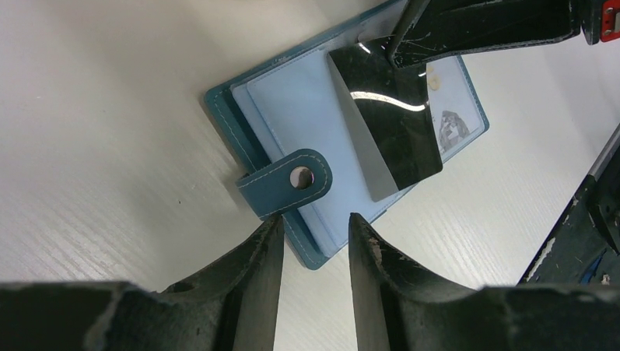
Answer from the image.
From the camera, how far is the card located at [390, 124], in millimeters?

186 millimetres

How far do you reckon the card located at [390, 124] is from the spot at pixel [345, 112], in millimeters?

28 millimetres

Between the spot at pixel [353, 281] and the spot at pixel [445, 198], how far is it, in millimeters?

127 millimetres

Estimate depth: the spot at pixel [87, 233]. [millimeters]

137 millimetres

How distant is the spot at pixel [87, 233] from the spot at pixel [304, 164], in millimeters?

92 millimetres

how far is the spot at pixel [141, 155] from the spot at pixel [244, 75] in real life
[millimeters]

58 millimetres

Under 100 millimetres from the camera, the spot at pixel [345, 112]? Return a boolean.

false

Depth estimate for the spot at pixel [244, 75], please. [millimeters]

160 millimetres

